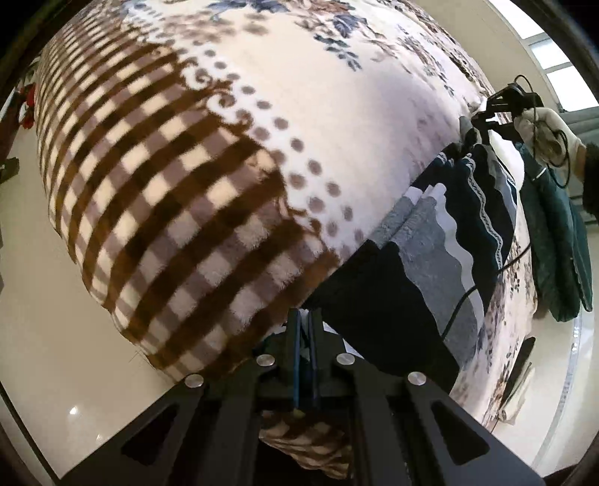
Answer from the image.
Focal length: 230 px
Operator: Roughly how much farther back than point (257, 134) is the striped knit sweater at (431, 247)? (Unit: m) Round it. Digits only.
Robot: 0.05
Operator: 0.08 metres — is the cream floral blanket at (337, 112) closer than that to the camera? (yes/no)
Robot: No
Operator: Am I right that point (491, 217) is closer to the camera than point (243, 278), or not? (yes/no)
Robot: No
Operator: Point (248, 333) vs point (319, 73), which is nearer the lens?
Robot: point (248, 333)
